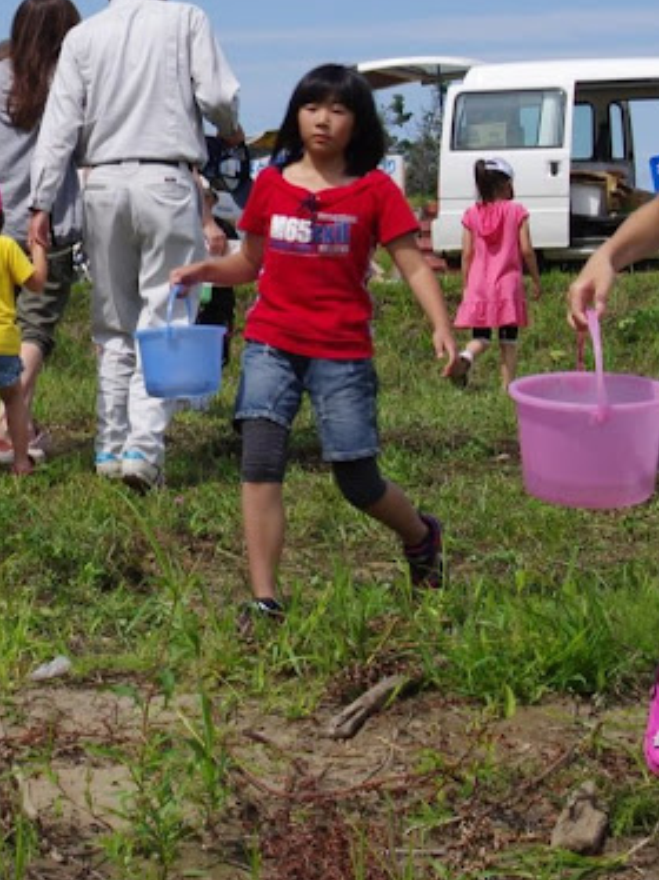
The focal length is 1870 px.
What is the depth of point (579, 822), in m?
3.46
